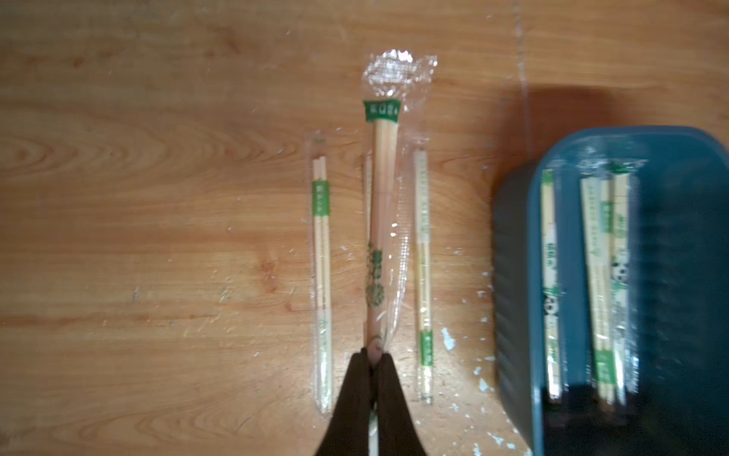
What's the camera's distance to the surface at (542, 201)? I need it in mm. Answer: 228 mm
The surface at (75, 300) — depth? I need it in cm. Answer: 20.0 cm
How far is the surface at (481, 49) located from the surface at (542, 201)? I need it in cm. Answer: 13.8 cm
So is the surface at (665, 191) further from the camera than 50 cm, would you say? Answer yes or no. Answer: No
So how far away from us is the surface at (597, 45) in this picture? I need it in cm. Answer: 23.7 cm
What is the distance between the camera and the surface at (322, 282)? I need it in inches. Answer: 8.5 in
